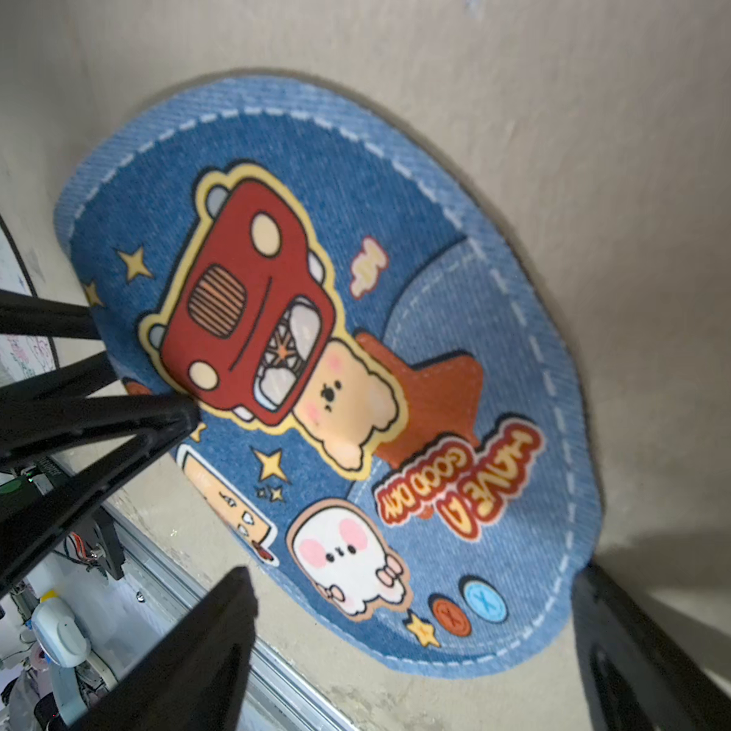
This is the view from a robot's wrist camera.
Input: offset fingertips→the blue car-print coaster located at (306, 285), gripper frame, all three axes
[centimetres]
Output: left by 2.6 centimeters, up by 6.0 centimeters and forward by 3.2 centimeters
